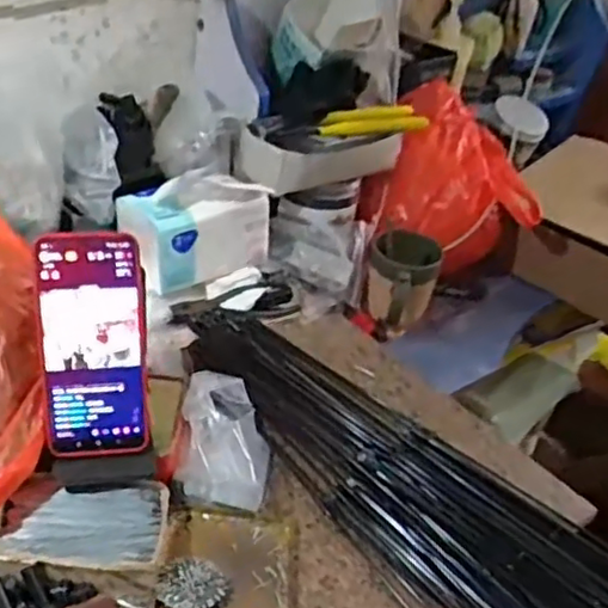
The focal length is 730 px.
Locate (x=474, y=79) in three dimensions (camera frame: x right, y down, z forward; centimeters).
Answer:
(25.4, -32.7, 125.4)

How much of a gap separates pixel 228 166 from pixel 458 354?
1.219 feet

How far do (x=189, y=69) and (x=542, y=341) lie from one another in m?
0.66

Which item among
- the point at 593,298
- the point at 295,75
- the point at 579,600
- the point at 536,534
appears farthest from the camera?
the point at 593,298

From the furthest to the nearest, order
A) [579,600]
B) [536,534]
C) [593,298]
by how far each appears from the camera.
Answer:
[593,298] > [536,534] > [579,600]

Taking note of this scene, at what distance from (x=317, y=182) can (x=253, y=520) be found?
1.539 ft

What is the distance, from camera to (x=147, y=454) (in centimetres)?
56.0

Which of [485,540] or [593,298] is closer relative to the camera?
[485,540]

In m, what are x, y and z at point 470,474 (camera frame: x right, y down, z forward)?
(0.147, 0.157, 0.658)

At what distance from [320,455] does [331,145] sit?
418 millimetres

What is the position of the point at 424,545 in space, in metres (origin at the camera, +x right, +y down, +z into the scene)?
(0.098, 0.199, 0.582)

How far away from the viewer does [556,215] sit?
4.694ft

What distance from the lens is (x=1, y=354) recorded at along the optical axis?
0.52 m

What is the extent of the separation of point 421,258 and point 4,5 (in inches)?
21.54

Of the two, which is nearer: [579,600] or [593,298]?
[579,600]

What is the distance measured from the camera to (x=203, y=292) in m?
0.83

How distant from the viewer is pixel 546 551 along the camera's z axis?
585mm

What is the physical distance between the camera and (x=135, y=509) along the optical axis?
54.6 cm

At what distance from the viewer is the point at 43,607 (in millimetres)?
473

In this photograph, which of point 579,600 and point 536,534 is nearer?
point 579,600

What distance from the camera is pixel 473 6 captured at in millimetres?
1317

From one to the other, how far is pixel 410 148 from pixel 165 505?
60.0cm

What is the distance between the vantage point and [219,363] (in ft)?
2.38
